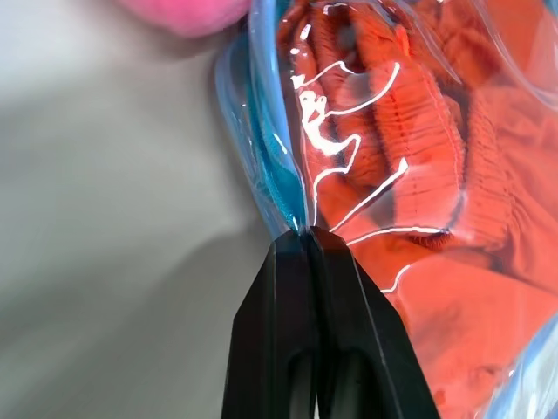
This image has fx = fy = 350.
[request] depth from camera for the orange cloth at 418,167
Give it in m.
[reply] 0.115 m
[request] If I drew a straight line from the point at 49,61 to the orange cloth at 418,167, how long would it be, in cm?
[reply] 11.4 cm
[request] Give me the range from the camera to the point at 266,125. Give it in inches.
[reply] 3.6 in
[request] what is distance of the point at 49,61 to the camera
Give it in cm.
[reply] 9.1 cm
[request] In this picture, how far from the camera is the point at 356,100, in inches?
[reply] 4.3 in
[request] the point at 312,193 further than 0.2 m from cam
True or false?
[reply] false
